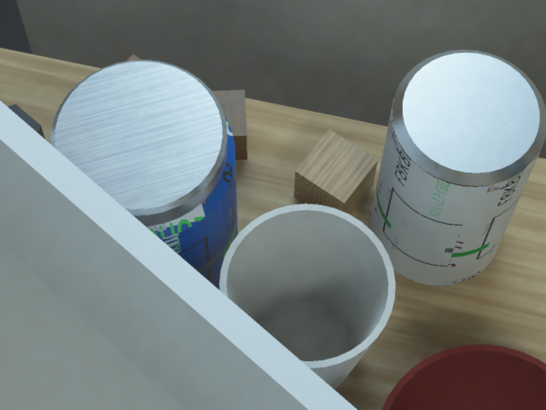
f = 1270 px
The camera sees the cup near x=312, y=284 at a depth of 61.3 cm.
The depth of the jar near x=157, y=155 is 52.5 cm.
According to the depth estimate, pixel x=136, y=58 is 64.9 cm from the camera.
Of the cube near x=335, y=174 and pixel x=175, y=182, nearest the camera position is pixel x=175, y=182.
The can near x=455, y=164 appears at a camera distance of 52.7 cm.
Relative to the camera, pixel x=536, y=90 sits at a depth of 54.5 cm.
